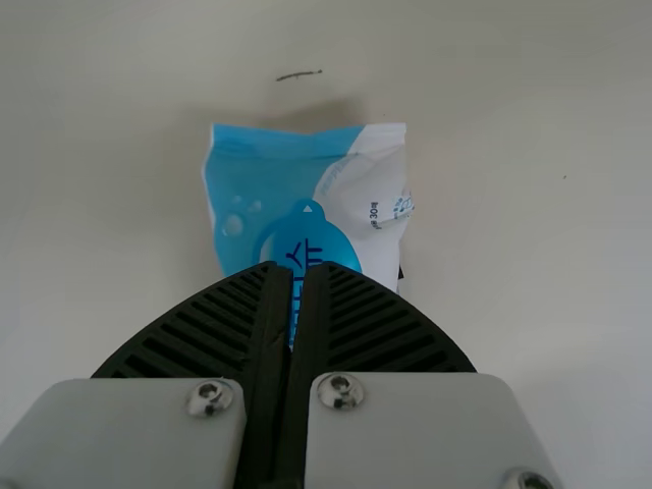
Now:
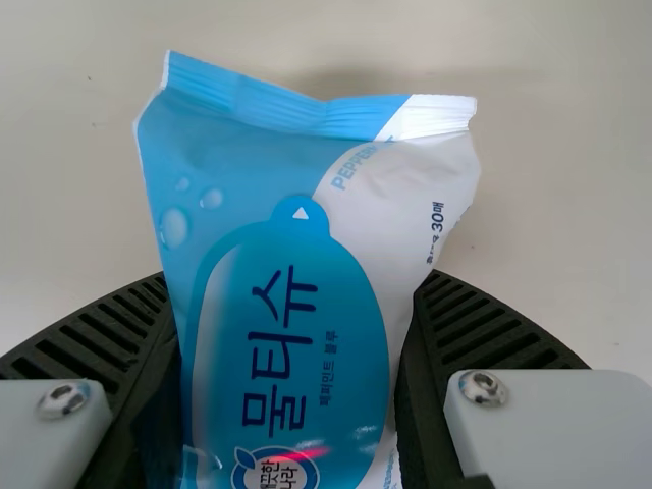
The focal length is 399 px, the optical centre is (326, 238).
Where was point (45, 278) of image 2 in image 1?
[90, 246]
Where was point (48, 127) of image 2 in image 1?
[42, 136]
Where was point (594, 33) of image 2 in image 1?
out of view
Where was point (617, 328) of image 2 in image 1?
[499, 141]
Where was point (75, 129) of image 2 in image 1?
[64, 130]
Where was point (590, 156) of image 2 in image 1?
[448, 21]
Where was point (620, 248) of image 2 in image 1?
[487, 83]
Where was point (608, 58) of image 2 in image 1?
out of view
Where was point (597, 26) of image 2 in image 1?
out of view
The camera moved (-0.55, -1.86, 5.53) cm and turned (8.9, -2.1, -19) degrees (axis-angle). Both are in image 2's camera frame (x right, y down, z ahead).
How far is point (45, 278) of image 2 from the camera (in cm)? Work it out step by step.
Match in image 1: (90, 246)
Lens distortion: small
Corrected for the turn = (90, 246) rotated by (-8.9, 2.1, 19) degrees = (109, 233)
Disparity in x = 109 − 45 = 64 px
Pixels from centre = 109 − 326 = -217 px
Depth = (focal length × move right − pixels from centre × move ahead) / disparity = (399 × (-0.55) − (-217) × 5.53) / 64 = (-219.45 − (-1200.01)) / 64 = 980.56 / 64 = 15.3 cm
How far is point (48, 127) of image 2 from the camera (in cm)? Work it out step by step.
Match in image 1: (42, 136)
Lens distortion: small
Corrected for the turn = (42, 136) rotated by (-8.9, 2.1, 19) degrees = (110, 122)
Disparity in x = 110 − 48 = 62 px
Pixels from centre = 110 − 326 = -216 px
Depth = (focal length × move right − pixels from centre × move ahead) / disparity = (399 × (-0.55) − (-216) × 5.53) / 62 = (-219.45 − (-1194.48)) / 62 = 975.03 / 62 = 15.7 cm
